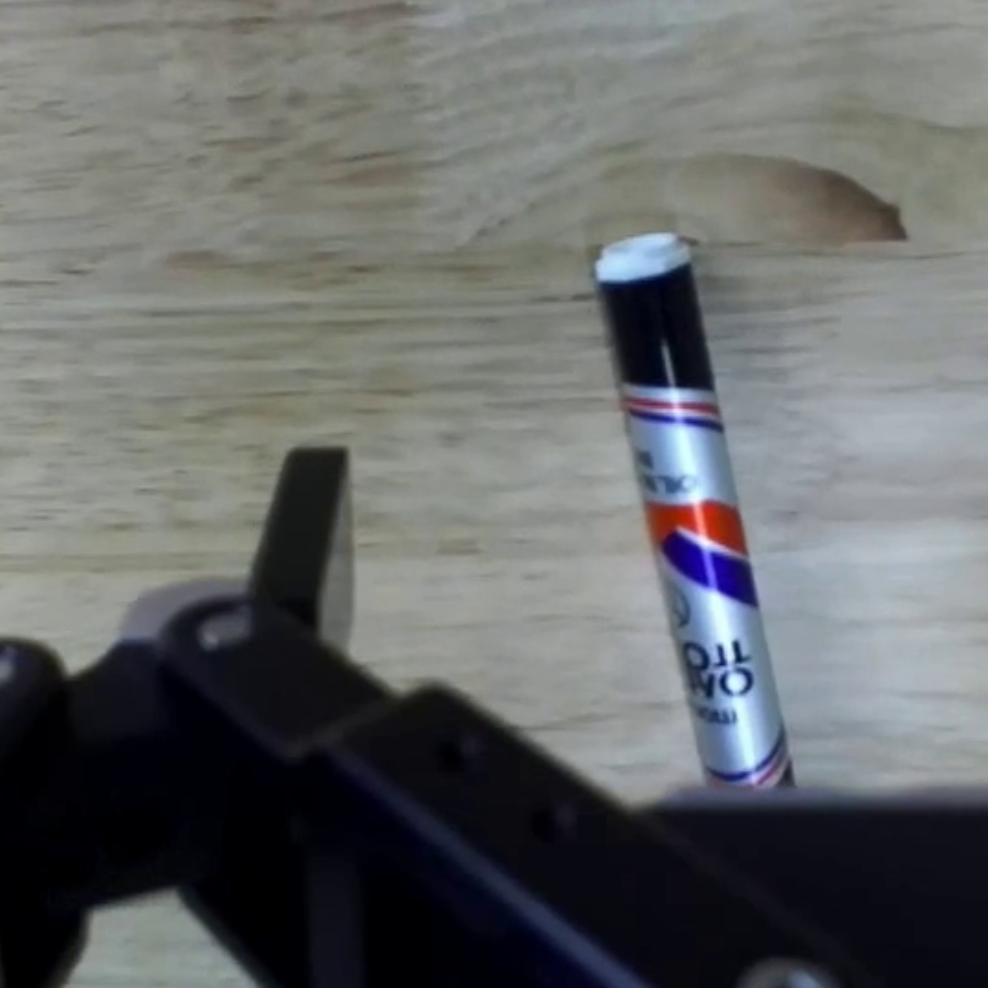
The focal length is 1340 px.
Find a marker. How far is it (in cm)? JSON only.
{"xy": [699, 536], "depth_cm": 22.9}
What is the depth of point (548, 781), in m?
0.09
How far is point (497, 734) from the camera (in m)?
0.09
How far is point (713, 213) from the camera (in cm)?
23.1
